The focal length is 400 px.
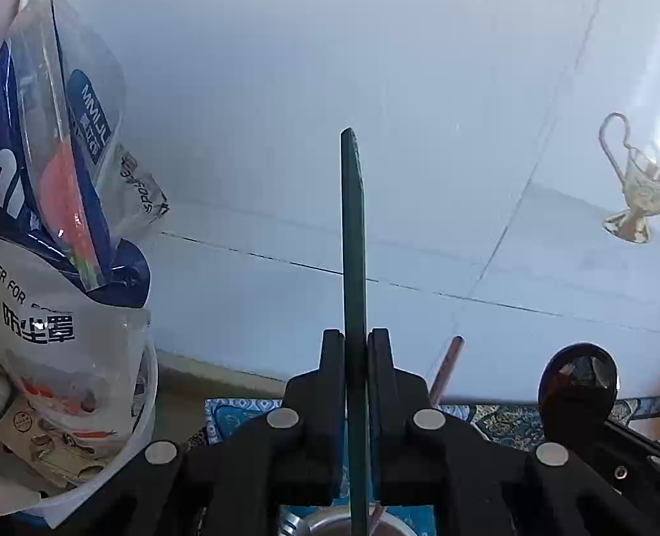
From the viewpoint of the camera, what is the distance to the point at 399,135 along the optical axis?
204mm

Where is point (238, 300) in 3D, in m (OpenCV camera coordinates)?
(-0.066, 0.024, 0.283)

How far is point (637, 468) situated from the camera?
0.084 m

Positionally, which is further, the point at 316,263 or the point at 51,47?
the point at 316,263

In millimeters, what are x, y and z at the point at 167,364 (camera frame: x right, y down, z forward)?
(-145, 86, 324)

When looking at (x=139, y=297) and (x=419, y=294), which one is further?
(x=419, y=294)

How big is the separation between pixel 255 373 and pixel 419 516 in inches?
7.63

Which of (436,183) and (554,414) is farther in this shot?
(436,183)

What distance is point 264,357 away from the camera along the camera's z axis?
317 millimetres

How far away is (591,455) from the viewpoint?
102 millimetres

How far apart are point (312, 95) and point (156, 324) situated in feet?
0.735

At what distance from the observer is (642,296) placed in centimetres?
25.9

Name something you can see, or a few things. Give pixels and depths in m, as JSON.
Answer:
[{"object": "long dark green flat stick", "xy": [354, 240], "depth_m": 0.132}, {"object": "metal fork", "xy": [293, 532], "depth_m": 0.184}]

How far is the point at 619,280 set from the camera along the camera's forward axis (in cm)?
25.1

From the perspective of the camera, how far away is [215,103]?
19.9 cm

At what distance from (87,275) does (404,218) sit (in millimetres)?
177

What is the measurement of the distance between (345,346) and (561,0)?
0.202 meters

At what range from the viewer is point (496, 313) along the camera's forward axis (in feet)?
0.905
